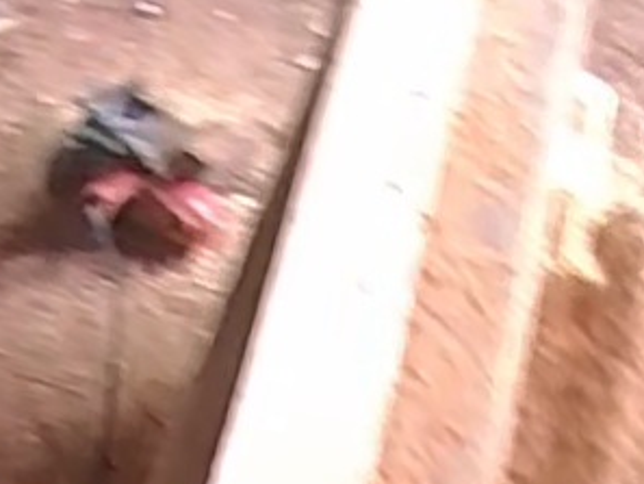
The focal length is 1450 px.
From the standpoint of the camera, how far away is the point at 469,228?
1.038m

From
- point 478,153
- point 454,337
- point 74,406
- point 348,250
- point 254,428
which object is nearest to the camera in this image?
point 254,428

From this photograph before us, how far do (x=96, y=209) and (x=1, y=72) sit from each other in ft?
1.551

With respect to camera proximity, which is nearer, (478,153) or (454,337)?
(454,337)

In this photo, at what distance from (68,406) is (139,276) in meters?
0.239

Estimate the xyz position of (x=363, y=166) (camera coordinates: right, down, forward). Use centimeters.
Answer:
(2.5, -4.8, 91.5)

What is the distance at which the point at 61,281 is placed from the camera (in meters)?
1.830

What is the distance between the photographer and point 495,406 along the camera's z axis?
0.935m

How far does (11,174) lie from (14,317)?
0.224m

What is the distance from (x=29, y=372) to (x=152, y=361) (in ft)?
0.502

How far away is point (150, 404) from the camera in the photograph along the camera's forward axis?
1.754m

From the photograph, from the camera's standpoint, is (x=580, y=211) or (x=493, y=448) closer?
(x=493, y=448)

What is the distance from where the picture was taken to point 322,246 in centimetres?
85.5

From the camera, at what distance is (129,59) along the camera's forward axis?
225.6 cm

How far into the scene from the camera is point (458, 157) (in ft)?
3.581

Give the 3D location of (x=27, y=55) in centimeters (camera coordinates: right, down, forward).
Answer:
(-44.8, -28.4, 217.3)

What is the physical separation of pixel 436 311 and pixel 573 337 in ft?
0.938

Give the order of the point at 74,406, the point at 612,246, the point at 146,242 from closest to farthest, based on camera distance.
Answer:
the point at 612,246, the point at 74,406, the point at 146,242

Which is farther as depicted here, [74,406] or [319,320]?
[74,406]

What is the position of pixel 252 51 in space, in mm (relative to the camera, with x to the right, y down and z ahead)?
(-107, -293, 2227)

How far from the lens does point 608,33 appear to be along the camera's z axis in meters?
2.224

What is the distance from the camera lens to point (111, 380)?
5.761 ft

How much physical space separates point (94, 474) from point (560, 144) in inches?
25.30
